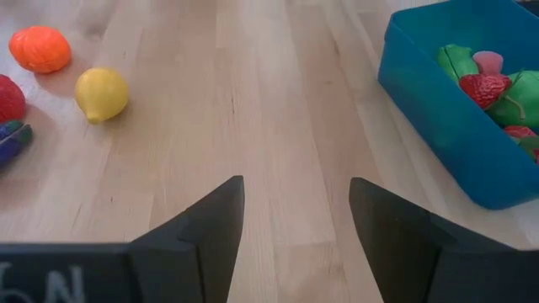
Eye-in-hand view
Measuring distance in pixels from the image's bottom edge, which of the blue tupperware @ column 493, row 169 or the strawberry @ column 483, row 87 is farther?

The strawberry

Scanning upward from the bottom edge of the image, which of the blue tupperware @ column 493, row 169 or the strawberry @ column 483, row 87 do you hit first?

The blue tupperware

Is a small rightward camera yaw a good way to centre the strawberry @ column 483, row 87?

Yes

Relative to the gripper, which way, right or left in the camera view, is the blue tupperware @ column 493, row 169's sideways misalignment?

Right

If this photo were rotated 90 degrees counterclockwise, would the blue tupperware @ column 493, row 169 end up nearer the top or bottom?

Top

